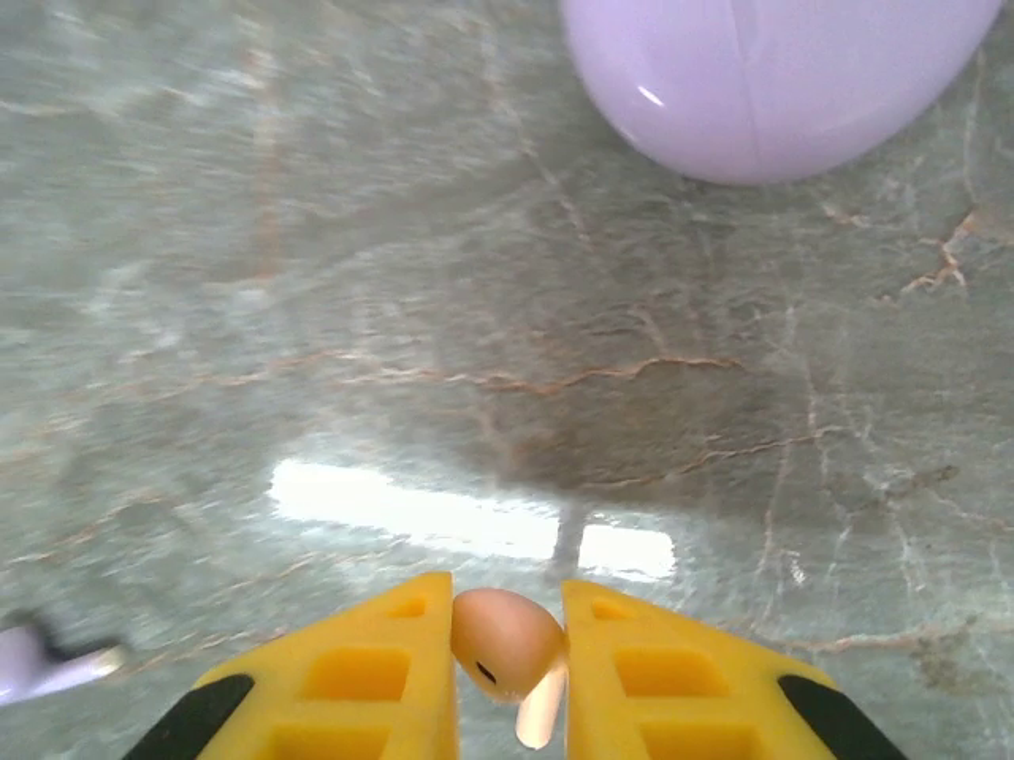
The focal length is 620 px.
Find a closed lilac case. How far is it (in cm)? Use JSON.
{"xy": [775, 73], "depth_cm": 6.9}
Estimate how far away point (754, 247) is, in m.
0.09
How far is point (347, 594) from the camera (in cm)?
12.7
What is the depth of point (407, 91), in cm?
9.5
